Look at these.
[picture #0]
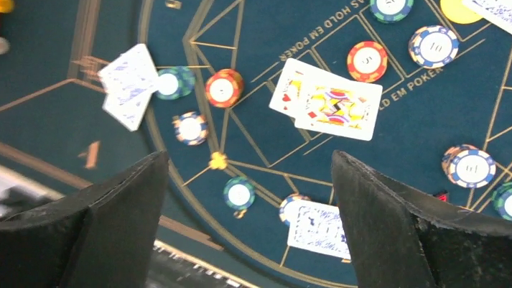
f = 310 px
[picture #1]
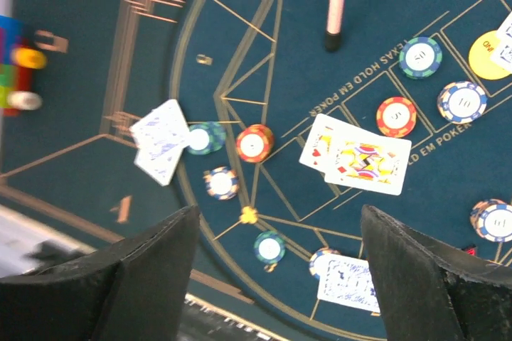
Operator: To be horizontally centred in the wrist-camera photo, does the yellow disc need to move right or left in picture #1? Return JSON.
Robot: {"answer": "left"}
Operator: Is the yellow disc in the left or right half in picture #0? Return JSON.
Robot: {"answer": "right"}
